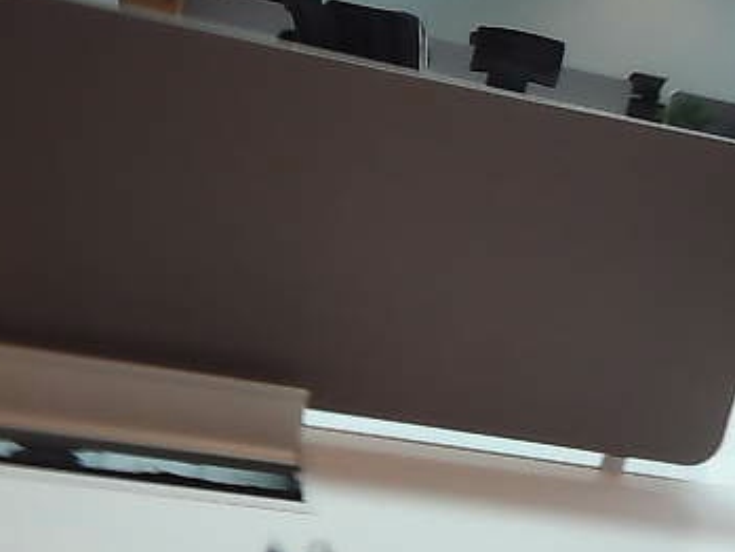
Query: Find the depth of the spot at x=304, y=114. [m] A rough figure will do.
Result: 0.81 m
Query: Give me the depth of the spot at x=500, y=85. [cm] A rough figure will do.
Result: 314 cm
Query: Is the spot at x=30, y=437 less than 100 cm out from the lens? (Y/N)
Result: Y
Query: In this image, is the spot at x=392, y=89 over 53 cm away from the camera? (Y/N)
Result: Y
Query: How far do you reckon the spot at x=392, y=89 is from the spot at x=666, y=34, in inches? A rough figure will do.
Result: 193 in
